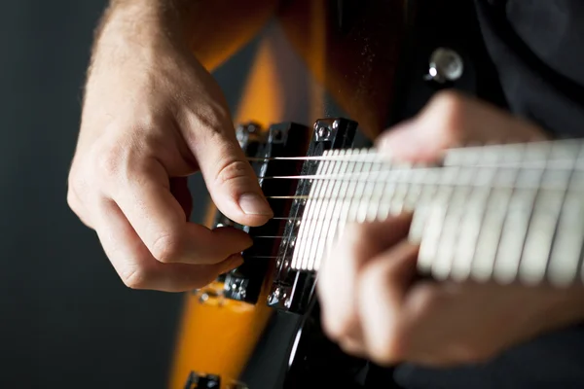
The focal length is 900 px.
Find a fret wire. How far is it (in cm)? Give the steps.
Position in the image: (543, 226)
Edge pixels: (529, 283), (564, 149)
Apparent size = sqrt((564 - 529)**2 + (283 - 149)**2) = 138 px
True size ~ 5.2 cm
Distance = focal length * true size / apparent size = 900 * 5.2 / 138 = 33.9 cm
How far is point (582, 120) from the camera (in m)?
0.485
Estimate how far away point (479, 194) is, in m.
0.363
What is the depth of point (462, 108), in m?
0.356
